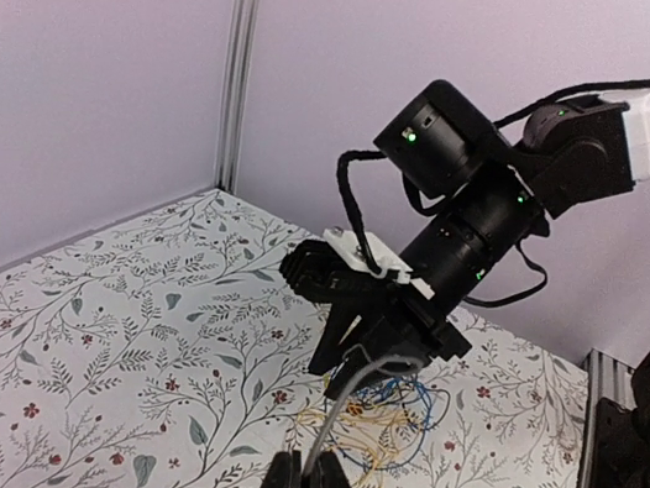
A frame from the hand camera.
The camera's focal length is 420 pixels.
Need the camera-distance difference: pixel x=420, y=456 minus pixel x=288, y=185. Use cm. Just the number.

-39.9

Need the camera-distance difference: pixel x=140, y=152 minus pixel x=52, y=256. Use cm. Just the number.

12.6

